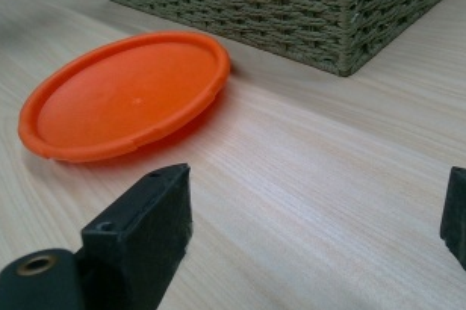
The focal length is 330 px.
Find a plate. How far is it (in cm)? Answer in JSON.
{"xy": [126, 96], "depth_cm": 25.7}
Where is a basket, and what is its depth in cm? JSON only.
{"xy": [297, 11], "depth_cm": 23.5}
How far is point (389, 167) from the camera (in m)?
0.180
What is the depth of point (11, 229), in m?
0.184
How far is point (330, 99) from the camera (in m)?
0.228
